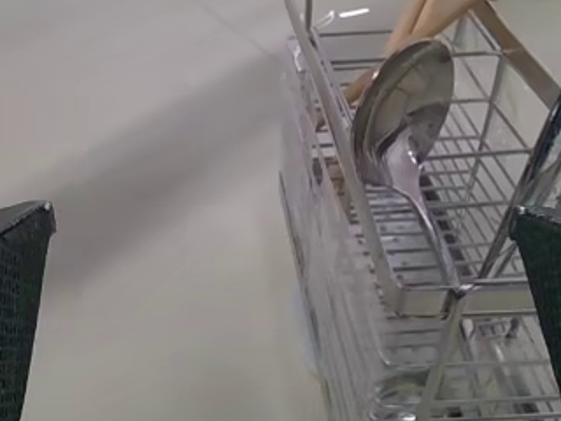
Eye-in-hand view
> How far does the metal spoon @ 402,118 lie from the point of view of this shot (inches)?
9.0 inches
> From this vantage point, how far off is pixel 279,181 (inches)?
16.9 inches
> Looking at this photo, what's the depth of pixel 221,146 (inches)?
17.8 inches
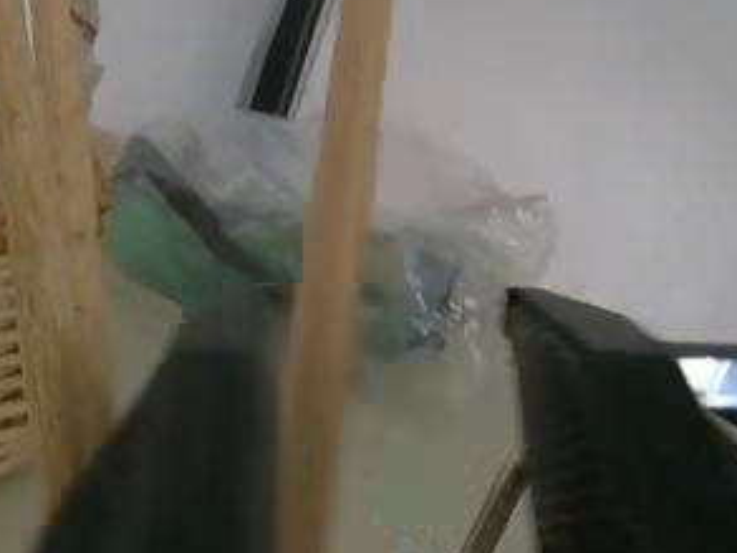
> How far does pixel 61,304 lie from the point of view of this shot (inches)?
3.9 inches
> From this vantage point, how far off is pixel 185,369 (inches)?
3.0 inches
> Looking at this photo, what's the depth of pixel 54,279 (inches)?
3.9 inches
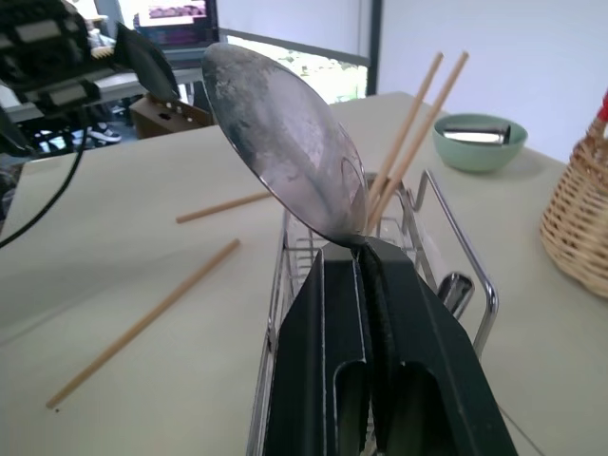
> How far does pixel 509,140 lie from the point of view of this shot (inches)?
22.0 inches
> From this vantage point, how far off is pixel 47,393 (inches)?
11.6 inches
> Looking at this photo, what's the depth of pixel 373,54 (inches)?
42.8 inches
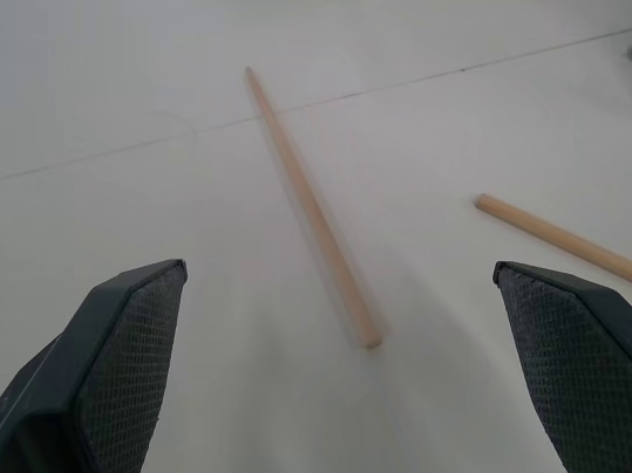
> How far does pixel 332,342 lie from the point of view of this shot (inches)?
7.1 inches
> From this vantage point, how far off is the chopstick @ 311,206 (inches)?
9.2 inches
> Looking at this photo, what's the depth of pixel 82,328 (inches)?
2.6 inches
